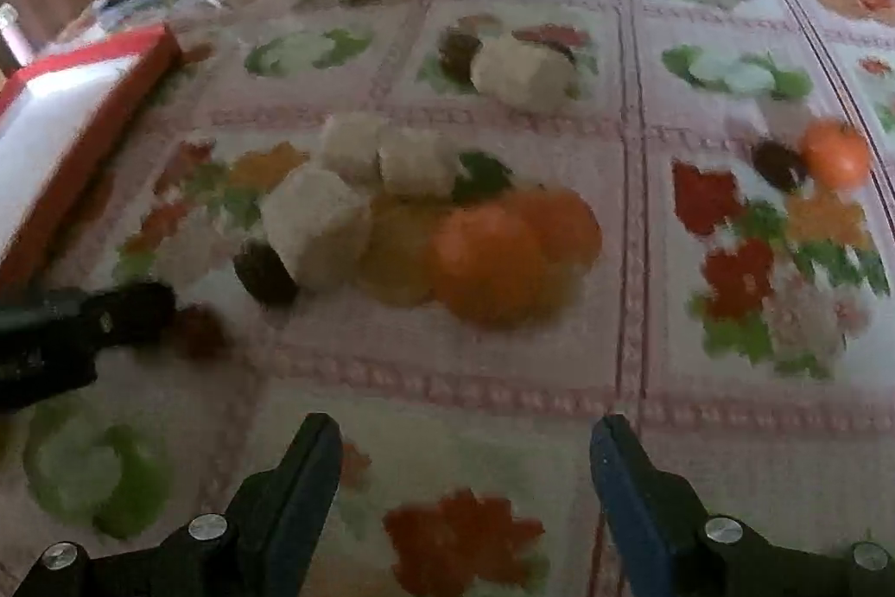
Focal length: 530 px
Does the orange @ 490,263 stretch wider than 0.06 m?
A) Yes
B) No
B) No
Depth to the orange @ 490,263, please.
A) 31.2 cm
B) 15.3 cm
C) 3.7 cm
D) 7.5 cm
B) 15.3 cm
